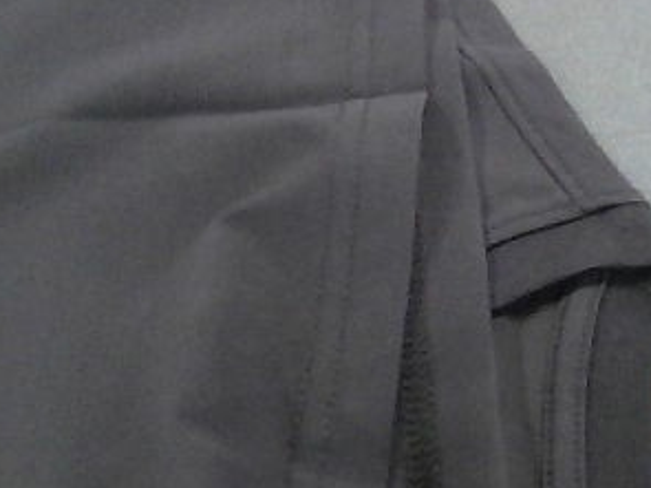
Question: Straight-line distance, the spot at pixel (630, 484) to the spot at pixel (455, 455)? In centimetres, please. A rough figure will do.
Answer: 3 cm

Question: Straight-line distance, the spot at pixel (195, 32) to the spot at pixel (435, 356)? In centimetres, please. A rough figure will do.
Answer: 12 cm

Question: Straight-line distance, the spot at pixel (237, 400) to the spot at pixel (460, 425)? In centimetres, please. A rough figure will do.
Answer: 5 cm

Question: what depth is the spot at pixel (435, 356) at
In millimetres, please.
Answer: 213 mm

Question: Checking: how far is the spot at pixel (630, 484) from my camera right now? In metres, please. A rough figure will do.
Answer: 0.19 m

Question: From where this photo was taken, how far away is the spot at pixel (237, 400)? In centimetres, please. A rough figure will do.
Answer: 22 cm

